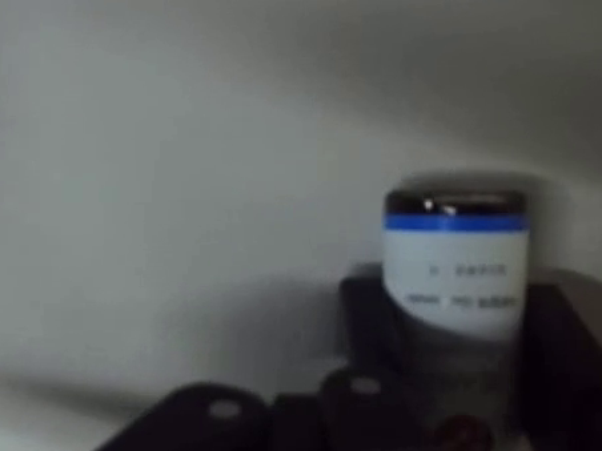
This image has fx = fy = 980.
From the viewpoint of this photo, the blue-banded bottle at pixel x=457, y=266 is 152 millimeters away.
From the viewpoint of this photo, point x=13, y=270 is 166 millimeters away.
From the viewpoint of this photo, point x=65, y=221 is 166 millimeters away.
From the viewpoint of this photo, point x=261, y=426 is 117 millimeters away.
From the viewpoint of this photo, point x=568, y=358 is 139 millimeters away.
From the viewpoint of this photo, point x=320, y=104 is 169 millimeters away.
